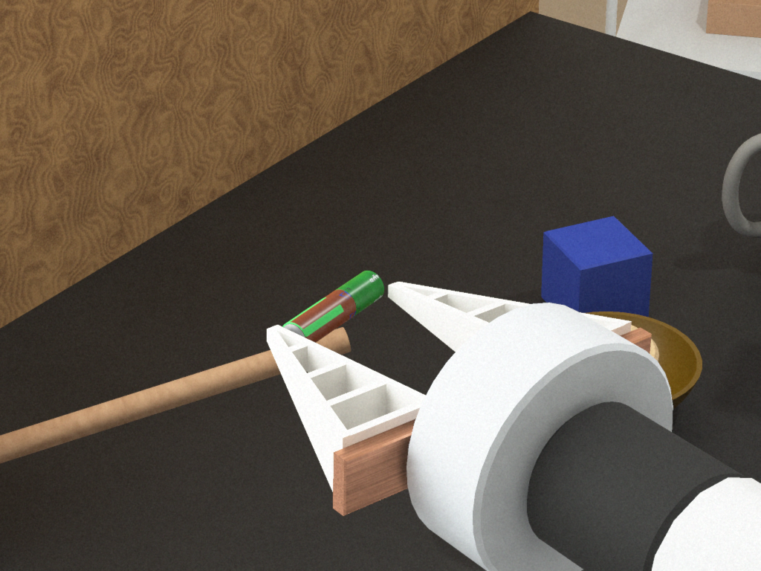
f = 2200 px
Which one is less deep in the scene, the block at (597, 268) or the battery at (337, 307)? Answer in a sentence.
It's the battery.
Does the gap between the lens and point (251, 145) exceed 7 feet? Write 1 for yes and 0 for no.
0
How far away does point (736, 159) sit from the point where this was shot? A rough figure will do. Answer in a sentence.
Its depth is about 4 feet.
